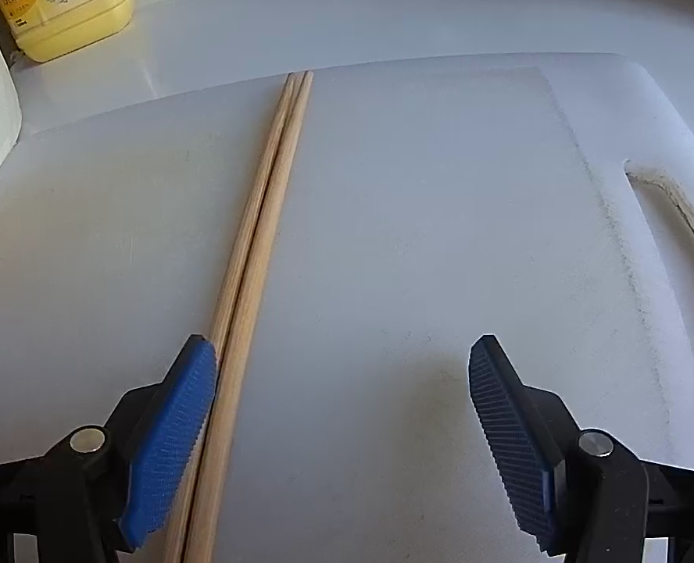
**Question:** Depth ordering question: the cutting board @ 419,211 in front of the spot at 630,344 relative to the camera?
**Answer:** nope

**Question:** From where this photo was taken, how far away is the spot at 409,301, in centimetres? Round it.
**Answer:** Looks like 14 centimetres.

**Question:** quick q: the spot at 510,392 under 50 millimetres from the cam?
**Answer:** nope

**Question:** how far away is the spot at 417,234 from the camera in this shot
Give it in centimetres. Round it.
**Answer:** I'd estimate 16 centimetres.

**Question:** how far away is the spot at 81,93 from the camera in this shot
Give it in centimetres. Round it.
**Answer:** I'd say 31 centimetres.

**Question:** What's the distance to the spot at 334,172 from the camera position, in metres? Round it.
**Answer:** The depth is 0.18 metres.

